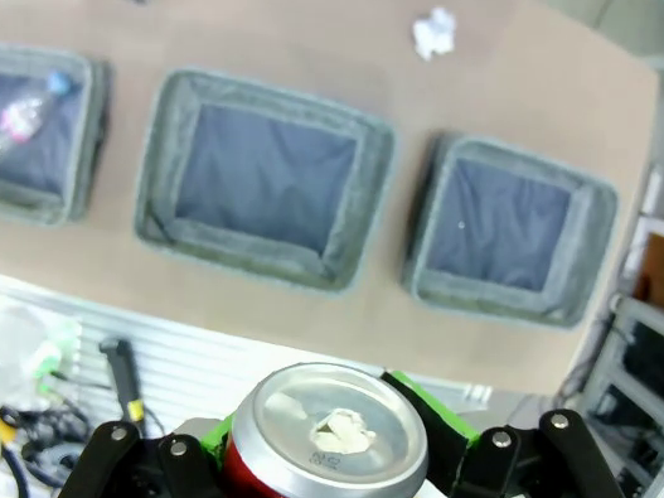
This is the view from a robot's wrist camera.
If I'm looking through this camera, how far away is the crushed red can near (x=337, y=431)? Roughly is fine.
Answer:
About 106mm
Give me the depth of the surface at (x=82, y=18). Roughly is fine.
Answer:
About 506mm
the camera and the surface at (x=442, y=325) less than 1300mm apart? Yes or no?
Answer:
Yes
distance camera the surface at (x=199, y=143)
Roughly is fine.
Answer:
About 567mm
